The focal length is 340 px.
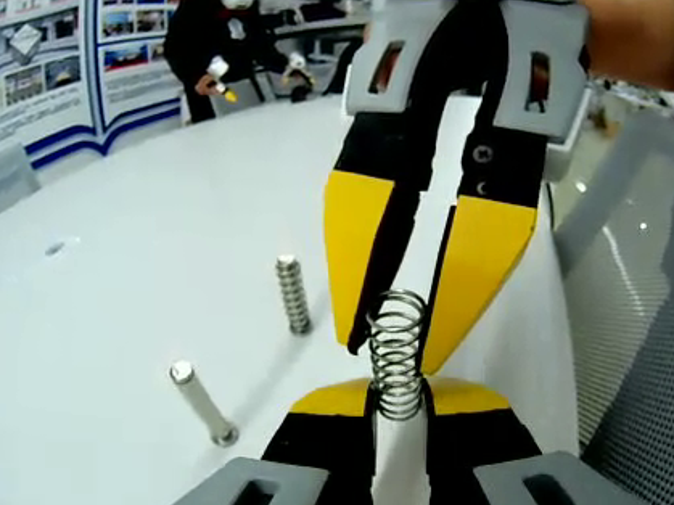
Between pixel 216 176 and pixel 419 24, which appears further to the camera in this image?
pixel 216 176

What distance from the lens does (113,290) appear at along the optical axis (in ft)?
0.952

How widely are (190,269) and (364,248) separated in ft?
0.900

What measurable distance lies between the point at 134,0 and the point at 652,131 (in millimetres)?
2721

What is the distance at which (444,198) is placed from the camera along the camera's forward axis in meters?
0.410

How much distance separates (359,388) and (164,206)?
1.531 feet

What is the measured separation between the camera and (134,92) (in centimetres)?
190.3

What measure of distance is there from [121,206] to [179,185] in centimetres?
11.3

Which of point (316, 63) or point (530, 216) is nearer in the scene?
point (530, 216)

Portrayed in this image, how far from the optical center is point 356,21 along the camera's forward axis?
192.3 cm

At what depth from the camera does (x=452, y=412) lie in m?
0.078

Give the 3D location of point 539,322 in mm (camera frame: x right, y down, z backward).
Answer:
(144, 55, -213)

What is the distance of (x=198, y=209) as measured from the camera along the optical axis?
1.450 ft

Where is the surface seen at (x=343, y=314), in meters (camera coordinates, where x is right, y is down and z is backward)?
(0.001, 0.017, -0.090)

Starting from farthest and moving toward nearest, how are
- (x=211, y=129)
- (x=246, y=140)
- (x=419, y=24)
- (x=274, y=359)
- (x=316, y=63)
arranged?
1. (x=316, y=63)
2. (x=211, y=129)
3. (x=246, y=140)
4. (x=274, y=359)
5. (x=419, y=24)

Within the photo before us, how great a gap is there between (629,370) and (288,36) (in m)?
2.748

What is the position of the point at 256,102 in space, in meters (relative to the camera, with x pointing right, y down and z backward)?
(-0.405, -0.703, -1.491)

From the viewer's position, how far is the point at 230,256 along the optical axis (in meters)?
0.332

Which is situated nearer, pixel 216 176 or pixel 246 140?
pixel 216 176

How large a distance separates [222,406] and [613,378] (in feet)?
0.839

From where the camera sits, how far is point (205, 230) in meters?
0.385

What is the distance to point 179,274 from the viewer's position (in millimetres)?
310

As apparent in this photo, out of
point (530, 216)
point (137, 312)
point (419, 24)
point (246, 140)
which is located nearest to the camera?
point (530, 216)
